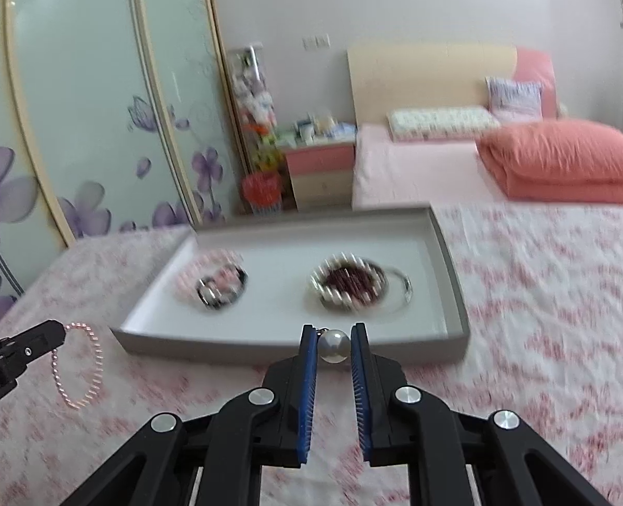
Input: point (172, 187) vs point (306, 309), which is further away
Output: Looks like point (172, 187).
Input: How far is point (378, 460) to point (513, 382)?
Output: Estimated: 19 cm.
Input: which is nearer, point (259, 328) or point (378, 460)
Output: The closer one is point (378, 460).
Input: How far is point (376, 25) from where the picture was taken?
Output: About 170 cm from the camera.
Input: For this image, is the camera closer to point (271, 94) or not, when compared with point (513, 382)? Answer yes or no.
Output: no
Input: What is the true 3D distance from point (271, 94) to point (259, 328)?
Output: 218 cm or so.
